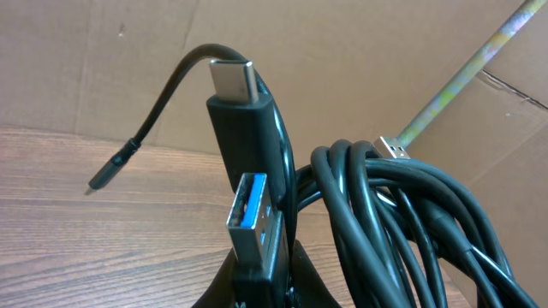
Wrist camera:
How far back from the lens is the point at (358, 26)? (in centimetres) 57.2 cm
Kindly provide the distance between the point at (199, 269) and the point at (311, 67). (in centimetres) 45.4 cm
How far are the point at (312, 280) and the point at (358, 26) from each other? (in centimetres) 60.8 cm
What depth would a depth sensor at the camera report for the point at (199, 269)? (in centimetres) 44.5 cm
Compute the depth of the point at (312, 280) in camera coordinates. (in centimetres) 6.5 cm
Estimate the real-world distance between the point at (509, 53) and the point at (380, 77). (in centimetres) 34.5 cm
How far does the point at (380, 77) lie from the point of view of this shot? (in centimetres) 68.5 cm
